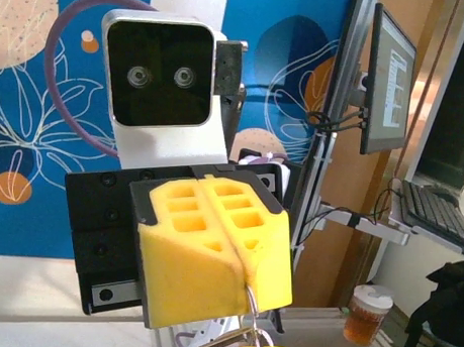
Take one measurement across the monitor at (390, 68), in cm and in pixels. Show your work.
Real size ≈ 22.1 cm
Edges: (380, 150), (396, 24)
Size in pixels = √((396 − 380)² + (150 − 24)²) = 127 px
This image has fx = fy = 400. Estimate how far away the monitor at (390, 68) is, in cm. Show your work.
Distance = focal length × real size / size in pixels = 400 × 22.1 / 127 = 69.6 cm
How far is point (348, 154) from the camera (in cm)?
110.0
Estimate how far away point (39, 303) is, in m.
0.782
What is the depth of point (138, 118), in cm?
16.6
